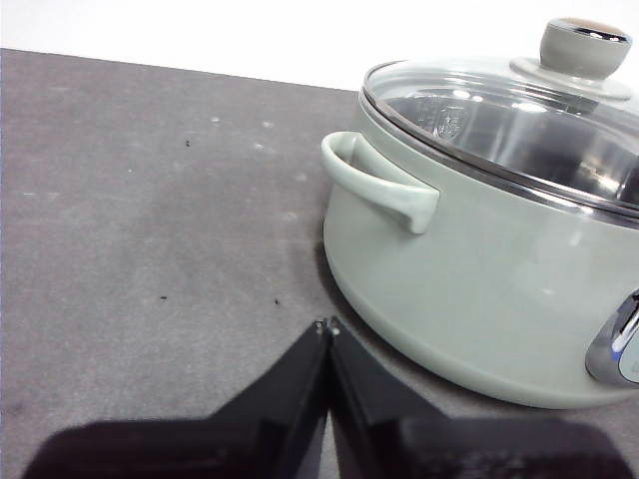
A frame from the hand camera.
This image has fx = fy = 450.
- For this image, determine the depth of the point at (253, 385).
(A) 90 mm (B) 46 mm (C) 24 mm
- (A)
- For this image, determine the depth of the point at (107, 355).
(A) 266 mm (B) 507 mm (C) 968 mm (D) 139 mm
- (A)
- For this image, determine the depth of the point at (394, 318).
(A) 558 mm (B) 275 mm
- (B)
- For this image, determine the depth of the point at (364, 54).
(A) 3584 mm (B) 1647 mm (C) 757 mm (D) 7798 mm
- (C)
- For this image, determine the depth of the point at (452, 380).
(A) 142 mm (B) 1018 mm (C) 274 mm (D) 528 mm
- (C)
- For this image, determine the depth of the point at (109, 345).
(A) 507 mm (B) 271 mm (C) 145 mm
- (B)
